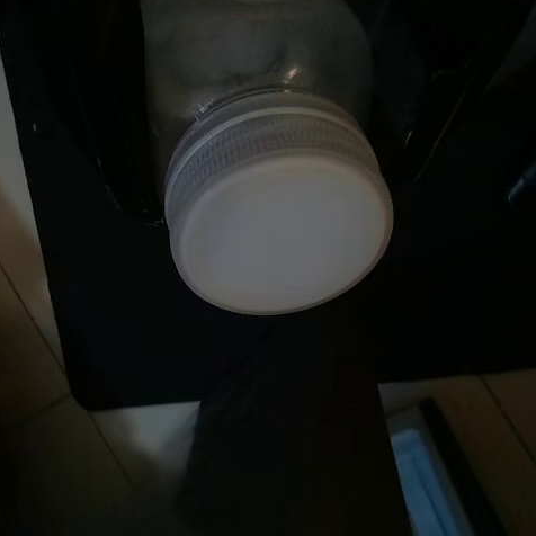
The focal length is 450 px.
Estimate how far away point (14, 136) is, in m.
0.712
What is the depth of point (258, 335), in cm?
62.8
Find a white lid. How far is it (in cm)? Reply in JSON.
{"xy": [278, 210], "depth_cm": 6.4}
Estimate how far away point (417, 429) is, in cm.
50.8
